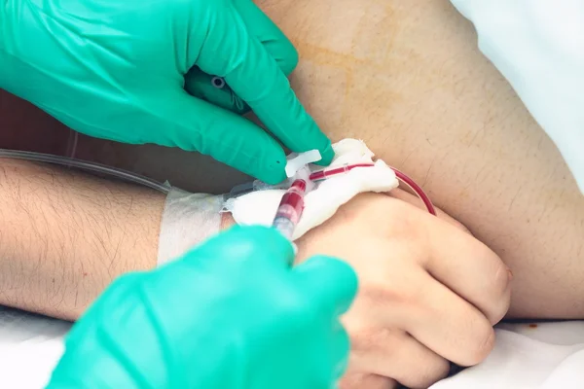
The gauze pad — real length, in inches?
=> about 2.8 inches
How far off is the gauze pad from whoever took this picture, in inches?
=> about 14.0 inches
